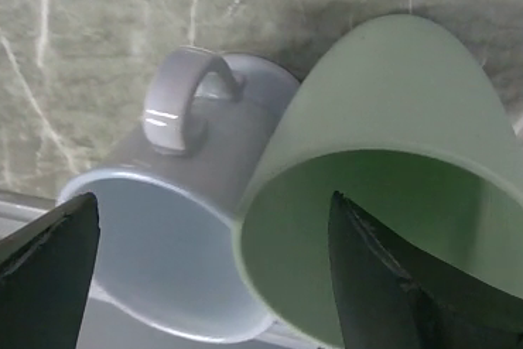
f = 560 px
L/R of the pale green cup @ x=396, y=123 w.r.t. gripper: right
